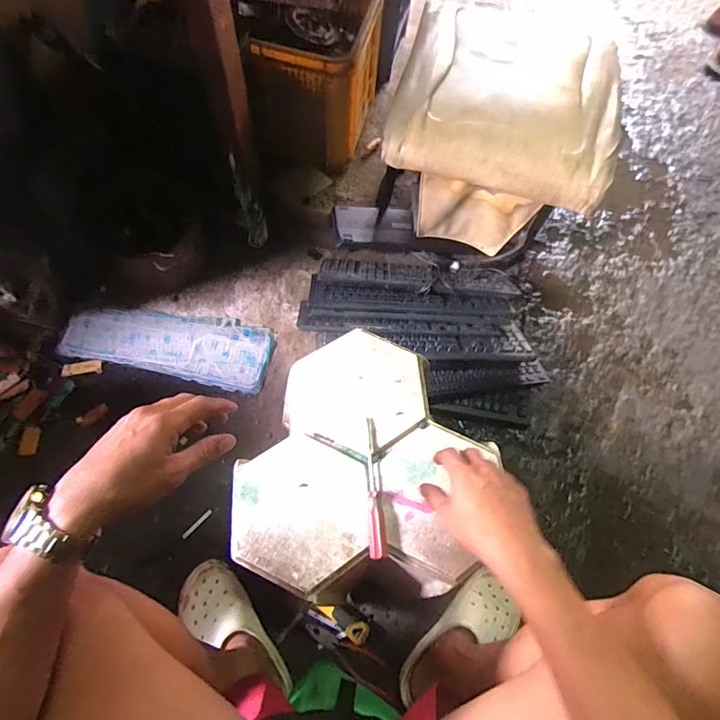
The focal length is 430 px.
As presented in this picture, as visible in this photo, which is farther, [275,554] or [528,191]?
[528,191]

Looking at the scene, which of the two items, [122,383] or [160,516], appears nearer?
[160,516]

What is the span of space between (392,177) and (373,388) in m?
0.570

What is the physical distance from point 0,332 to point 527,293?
45.24 inches

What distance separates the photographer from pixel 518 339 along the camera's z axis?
0.897 metres

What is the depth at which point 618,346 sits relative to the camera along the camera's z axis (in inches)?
38.67

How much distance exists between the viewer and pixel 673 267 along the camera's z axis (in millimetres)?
1076

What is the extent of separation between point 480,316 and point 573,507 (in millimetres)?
419

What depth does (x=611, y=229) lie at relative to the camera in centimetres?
112.0

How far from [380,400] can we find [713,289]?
37.38 inches

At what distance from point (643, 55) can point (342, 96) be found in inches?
45.04

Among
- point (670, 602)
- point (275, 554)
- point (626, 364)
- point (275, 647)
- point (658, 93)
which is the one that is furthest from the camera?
point (658, 93)

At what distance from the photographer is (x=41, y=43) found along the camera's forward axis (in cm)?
72.0

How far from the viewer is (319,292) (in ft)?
2.931

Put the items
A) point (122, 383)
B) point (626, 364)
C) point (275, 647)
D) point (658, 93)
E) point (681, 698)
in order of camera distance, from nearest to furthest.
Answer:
1. point (681, 698)
2. point (275, 647)
3. point (122, 383)
4. point (626, 364)
5. point (658, 93)

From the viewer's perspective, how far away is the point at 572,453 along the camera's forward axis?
0.873 meters

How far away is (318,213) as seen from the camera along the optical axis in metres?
1.019

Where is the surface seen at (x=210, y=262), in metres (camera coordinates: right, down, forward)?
(-0.330, -0.215, 0.945)

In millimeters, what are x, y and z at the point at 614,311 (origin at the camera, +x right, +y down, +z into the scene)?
(607, -115, 1023)

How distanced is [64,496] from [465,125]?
0.762m

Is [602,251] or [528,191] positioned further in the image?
[602,251]

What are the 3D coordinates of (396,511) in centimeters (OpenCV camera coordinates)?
(4.9, 20.8, 58.9)

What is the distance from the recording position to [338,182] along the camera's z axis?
3.675ft
